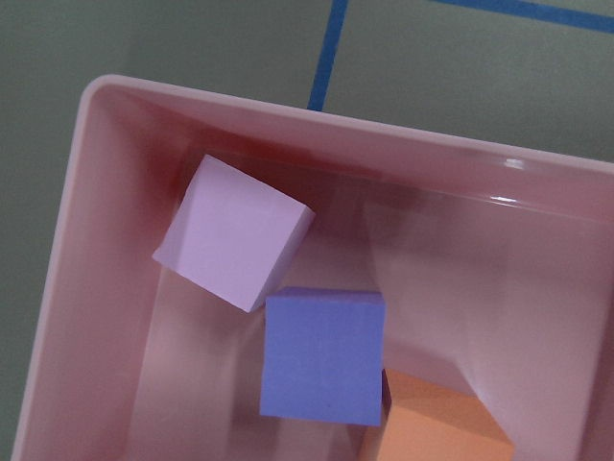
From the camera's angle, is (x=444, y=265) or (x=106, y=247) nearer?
(x=106, y=247)

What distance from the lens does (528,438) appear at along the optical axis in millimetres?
272

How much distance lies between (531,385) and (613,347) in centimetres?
5.4

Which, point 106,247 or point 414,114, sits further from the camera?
point 414,114

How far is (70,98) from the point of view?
0.310 metres

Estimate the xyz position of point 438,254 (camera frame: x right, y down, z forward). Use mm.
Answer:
(83, 16, 279)

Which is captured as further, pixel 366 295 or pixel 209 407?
pixel 209 407

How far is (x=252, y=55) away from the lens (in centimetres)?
29.6

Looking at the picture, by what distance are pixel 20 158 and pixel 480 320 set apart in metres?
0.331

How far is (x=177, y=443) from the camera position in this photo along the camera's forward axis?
0.969ft

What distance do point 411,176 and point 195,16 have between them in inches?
7.17

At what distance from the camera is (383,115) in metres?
0.286

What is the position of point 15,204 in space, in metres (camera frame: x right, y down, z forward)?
(-0.206, -0.018, 0.313)

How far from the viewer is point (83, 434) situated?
25.0 cm

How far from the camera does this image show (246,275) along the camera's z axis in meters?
0.231

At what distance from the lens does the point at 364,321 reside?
22.3 centimetres

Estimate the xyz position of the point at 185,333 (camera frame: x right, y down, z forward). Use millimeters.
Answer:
(-81, 70, 296)

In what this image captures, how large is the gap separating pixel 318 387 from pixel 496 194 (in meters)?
0.152

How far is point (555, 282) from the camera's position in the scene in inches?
10.66

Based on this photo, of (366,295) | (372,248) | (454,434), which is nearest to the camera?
(454,434)

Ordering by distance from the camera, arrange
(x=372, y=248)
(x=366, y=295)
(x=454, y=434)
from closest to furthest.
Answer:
(x=454, y=434)
(x=366, y=295)
(x=372, y=248)

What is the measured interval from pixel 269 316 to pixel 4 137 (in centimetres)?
24.1

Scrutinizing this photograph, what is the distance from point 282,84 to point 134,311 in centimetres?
17.5
